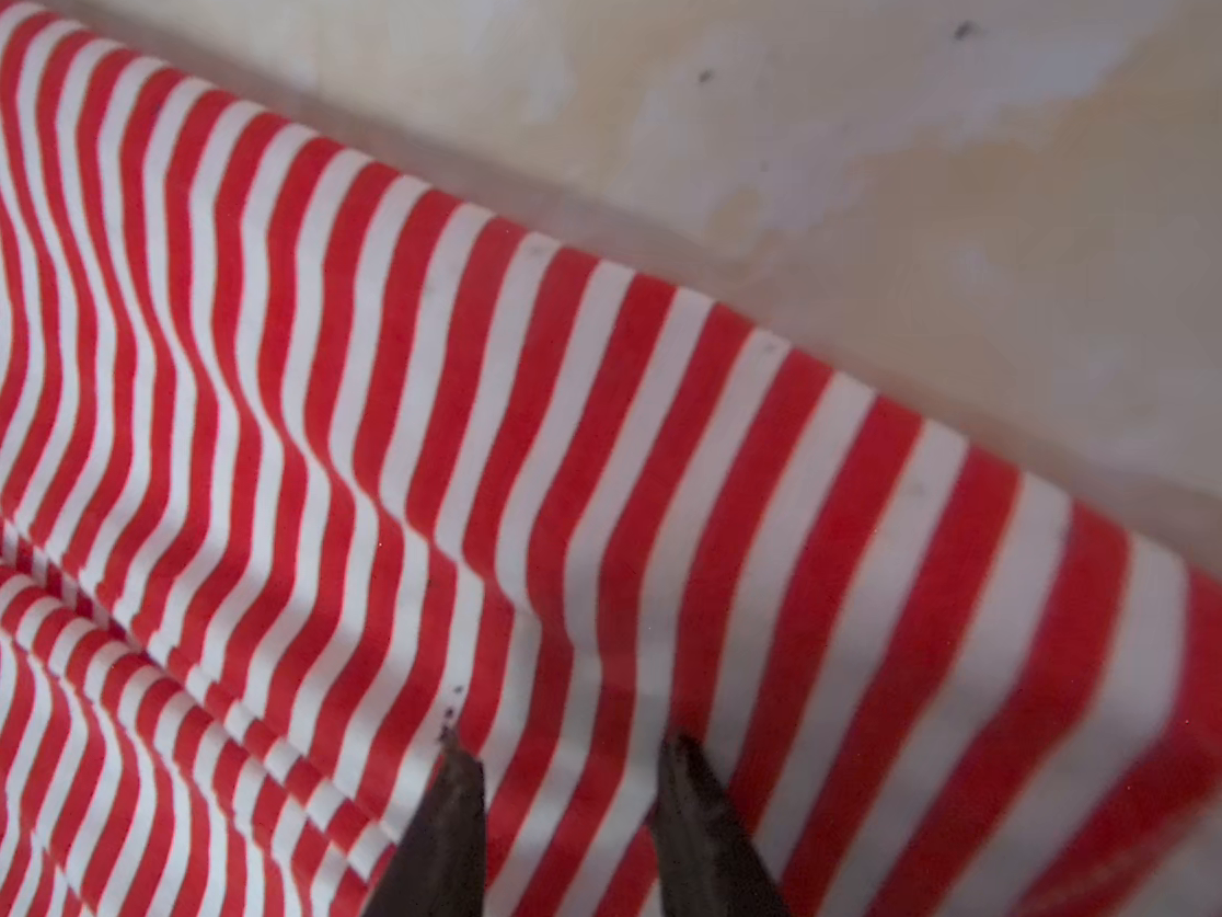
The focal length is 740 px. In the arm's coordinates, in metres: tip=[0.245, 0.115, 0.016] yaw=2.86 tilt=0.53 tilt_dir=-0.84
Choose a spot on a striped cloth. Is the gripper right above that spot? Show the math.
Striped cloth: pixel (141, 461)
Spot straight below the gripper: (576, 767)
Error right in the image ≈ -0.082 m
Error up in the image ≈ 0.028 m
Image right, in the arm's axes = (cos(yaw), sin(yaw)) = (cos(2.86), sin(2.86)) = (-0.961, 0.278)
Image up, in the arm's axes = (-sin(yaw), cos(yaw)) = (-0.278, -0.961)
Move = error right * image right + error up * image up = -0.082 * (-0.961, 0.278) + 0.028 * (-0.278, -0.961) = (0.071, -0.050) m
Goal = tip + move = (0.245, 0.115) + (0.071, -0.050) = (0.316, 0.065) m
Distance to move = sqrt(0.071^2 + (-0.050)^2) = 0.087 m
Lined up (within 0.02 m)? 0.087 >= 0.02, so no
